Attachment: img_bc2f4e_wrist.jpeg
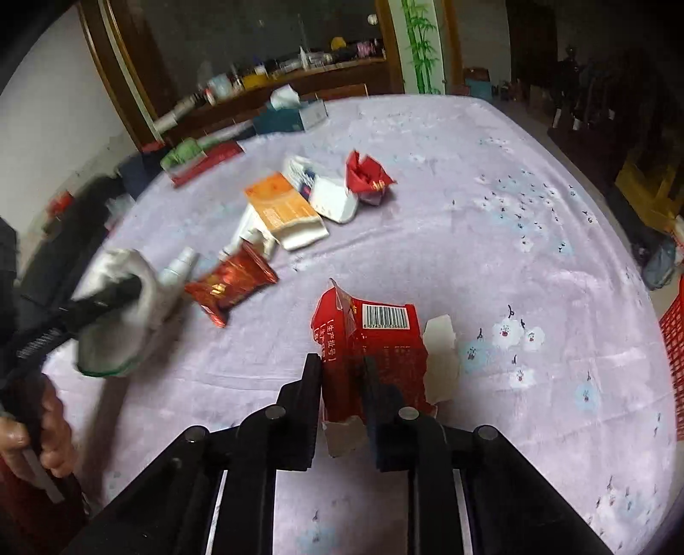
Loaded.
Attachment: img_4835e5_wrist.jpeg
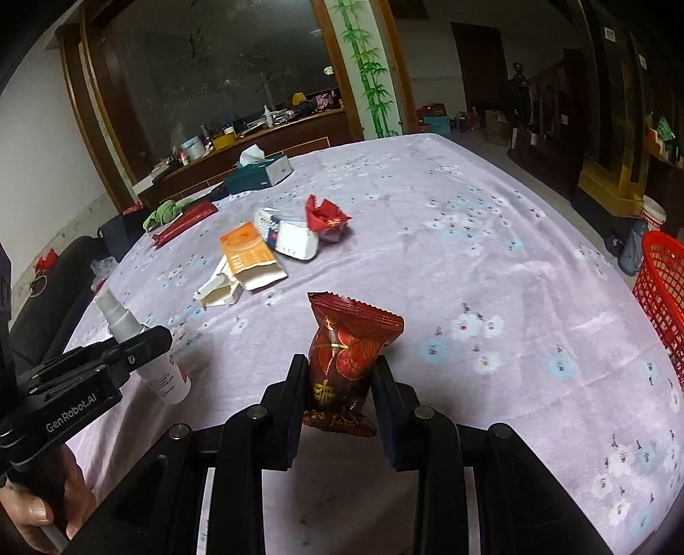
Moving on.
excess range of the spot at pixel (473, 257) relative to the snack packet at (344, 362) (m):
0.116
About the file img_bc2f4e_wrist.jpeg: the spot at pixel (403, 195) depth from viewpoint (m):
0.257
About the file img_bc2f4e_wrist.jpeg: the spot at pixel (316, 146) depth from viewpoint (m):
0.389
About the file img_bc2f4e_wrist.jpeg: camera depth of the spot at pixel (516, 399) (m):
0.124
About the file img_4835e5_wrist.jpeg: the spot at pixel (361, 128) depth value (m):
0.974
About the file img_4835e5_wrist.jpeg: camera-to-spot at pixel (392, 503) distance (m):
0.105
